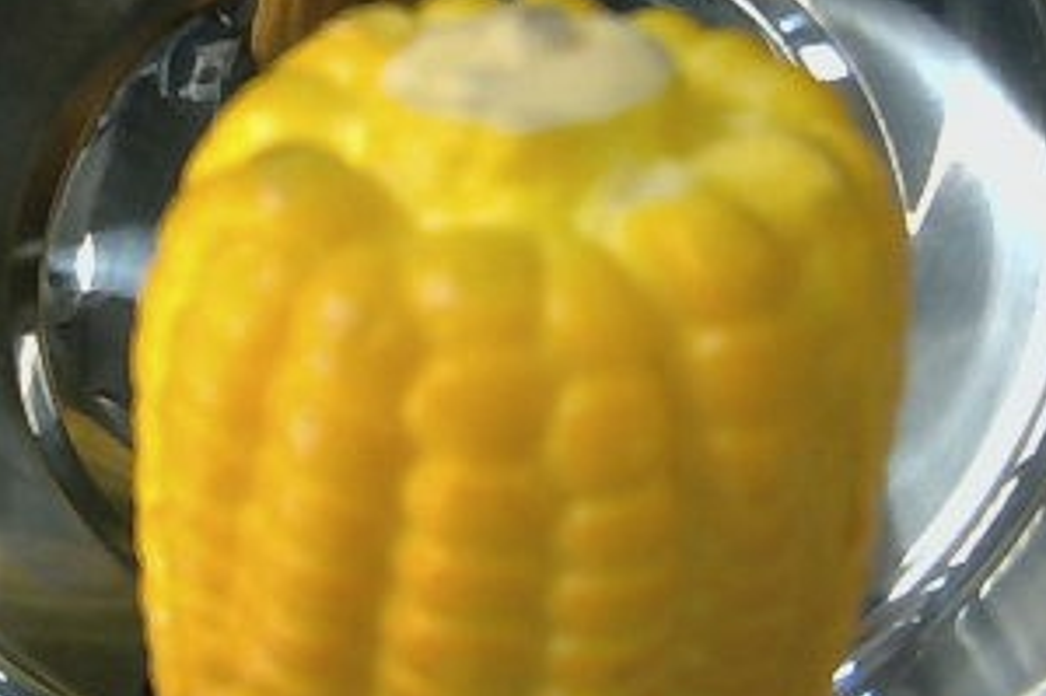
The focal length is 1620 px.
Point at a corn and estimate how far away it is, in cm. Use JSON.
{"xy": [519, 341], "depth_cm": 9.7}
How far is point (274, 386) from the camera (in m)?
0.100
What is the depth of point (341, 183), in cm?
10.4
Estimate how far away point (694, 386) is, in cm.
9.8
